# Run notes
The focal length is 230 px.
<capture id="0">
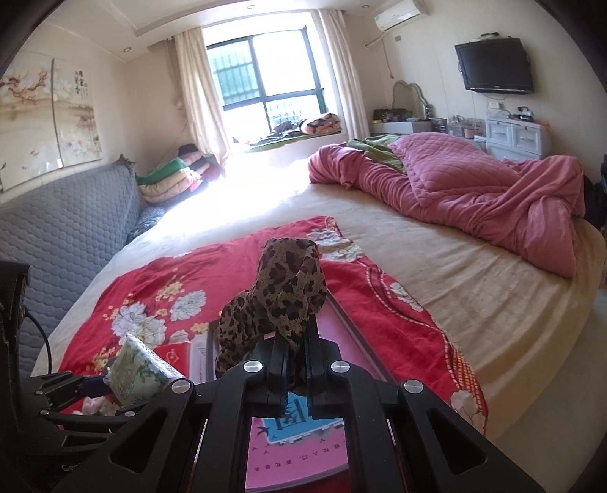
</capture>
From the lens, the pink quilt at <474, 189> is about 20.6 inches away.
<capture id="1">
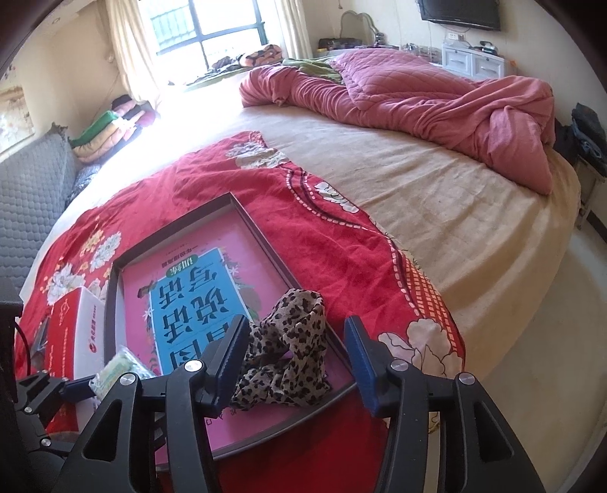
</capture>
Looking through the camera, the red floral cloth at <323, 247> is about 10.2 inches away.
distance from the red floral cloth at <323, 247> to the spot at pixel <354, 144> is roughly 12.1 inches
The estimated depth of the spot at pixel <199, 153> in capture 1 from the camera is 22.5 inches.
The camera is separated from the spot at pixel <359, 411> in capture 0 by 2.2 inches.
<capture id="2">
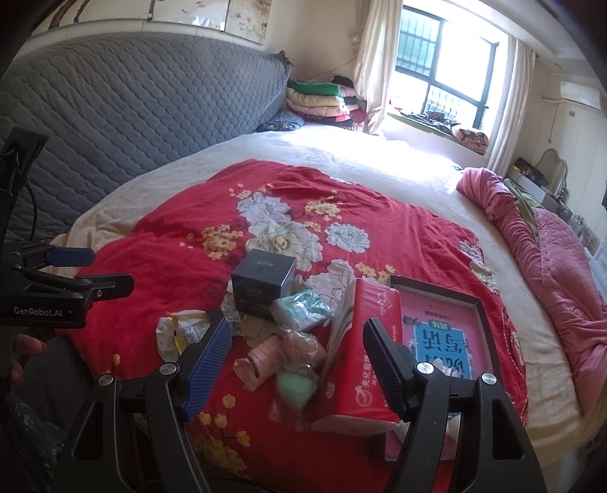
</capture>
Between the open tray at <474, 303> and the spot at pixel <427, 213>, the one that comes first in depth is the open tray at <474, 303>.
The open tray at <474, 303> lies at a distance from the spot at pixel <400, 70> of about 142.2 inches.
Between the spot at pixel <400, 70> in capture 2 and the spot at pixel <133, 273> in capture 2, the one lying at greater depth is the spot at pixel <400, 70> in capture 2.
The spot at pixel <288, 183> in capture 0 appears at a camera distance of 52.9 inches.
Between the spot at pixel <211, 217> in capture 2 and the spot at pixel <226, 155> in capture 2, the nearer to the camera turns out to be the spot at pixel <211, 217> in capture 2.
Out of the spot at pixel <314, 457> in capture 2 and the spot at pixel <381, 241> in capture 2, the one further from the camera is the spot at pixel <381, 241> in capture 2.
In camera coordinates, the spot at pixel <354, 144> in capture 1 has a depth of 17.4 inches.
